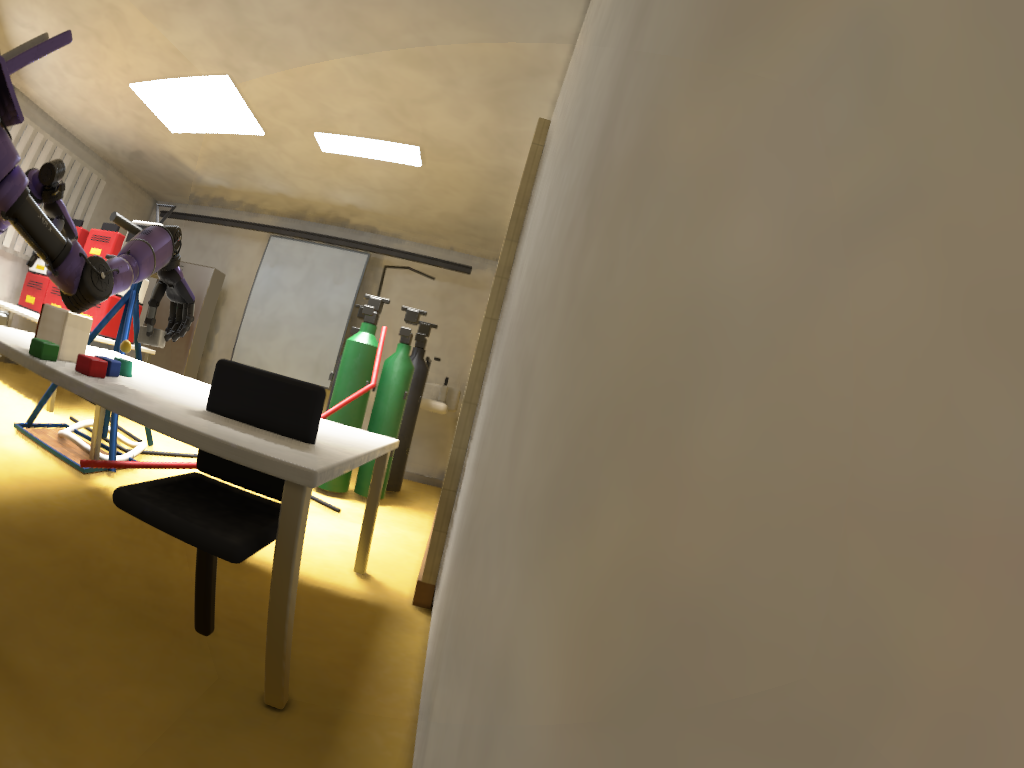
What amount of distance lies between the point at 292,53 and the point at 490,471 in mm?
3178

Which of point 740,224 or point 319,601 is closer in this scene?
point 740,224

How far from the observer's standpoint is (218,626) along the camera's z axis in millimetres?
1099

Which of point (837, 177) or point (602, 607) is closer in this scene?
point (837, 177)

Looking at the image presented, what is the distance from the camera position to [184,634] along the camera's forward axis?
0.961 metres

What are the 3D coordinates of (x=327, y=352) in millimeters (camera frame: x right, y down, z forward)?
(-2238, -382, 4944)

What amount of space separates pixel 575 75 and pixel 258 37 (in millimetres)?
2498

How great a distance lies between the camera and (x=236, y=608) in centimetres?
126.1

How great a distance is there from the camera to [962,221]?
0.118 feet

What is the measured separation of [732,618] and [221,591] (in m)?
1.905

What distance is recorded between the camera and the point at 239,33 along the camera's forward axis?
1.851 meters

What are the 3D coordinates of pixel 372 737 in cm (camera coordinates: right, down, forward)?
(-38.2, 96.8, 87.1)

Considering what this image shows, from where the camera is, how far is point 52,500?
46.91 inches

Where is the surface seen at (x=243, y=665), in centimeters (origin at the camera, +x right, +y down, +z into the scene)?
(-83.0, 87.0, 96.5)

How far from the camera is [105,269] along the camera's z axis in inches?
27.08

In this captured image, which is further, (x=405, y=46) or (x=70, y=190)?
(x=70, y=190)

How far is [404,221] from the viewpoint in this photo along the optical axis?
15.956 feet

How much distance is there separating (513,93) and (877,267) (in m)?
2.989

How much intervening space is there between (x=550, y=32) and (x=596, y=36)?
1581mm

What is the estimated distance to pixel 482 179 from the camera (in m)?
3.596

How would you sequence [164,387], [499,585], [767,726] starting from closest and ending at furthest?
[767,726], [499,585], [164,387]

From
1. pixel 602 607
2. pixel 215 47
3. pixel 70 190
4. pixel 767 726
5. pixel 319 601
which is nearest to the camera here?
pixel 767 726

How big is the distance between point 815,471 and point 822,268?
0.041m
